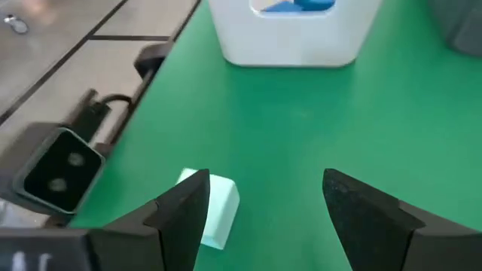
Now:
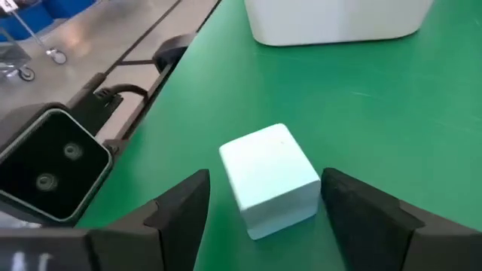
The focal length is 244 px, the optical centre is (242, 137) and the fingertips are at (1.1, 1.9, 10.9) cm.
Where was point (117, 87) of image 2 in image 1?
[105, 99]
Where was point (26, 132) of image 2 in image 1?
[40, 149]
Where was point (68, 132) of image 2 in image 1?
[71, 145]
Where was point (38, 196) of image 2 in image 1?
[51, 195]
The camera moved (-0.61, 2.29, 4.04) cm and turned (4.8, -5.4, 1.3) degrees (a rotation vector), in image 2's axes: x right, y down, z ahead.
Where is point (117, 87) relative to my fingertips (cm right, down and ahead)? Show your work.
In image 1: (105, 99)
Lens distortion: small
Corrected for the turn = (105, 99) rotated by (-4.8, 5.4, -1.3) degrees = (134, 124)
Disparity in y = 124 - 87 = 37 px
Pixels from centre = 124 - 137 = -13 px
Depth = (focal length * move down - pixels from centre * move ahead) / disparity = (244 * 2.29 - (-13) * 4.04) / 37 = (558.76 - (-52.52)) / 37 = 611.28 / 37 = 16.5 cm
Right of the camera = (x - centre x) * depth / focal length = (117 - 242) * 16.5 / 244 = -8.5 cm
Down from the camera = (y - centre y) * depth / focal length = (87 - 137) * 16.5 / 244 = -3.4 cm
From the fingertips = (right, down, depth) - fingertips = (-8.5, -3.4, 16.5) - (1.1, 1.9, 10.9) = (-9.6, -5.3, 5.6) cm
Between the fingers? no
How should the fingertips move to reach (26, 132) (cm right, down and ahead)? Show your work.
In image 1: (40, 149)
Lens distortion: small
Corrected for the turn = (40, 149) rotated by (-4.8, 5.4, -1.3) degrees = (75, 172)
Disparity in x = 75 - 26 = 49 px
Pixels from centre = 75 - 242 = -167 px
Depth = (focal length * move right - pixels from centre * move ahead) / disparity = (244 * (-0.61) - (-167) * 4.04) / 49 = (-148.84 - (-674.68)) / 49 = 525.84 / 49 = 10.7 cm
Right of the camera = (x - centre x) * depth / focal length = (26 - 242) * 10.7 / 244 = -9.5 cm
Down from the camera = (y - centre y) * depth / focal length = (132 - 137) * 10.7 / 244 = -0.2 cm
From the fingertips = (right, down, depth) - fingertips = (-9.5, -0.2, 10.7) - (1.1, 1.9, 10.9) = (-10.6, -2.1, -0.2) cm
Between the fingers? no
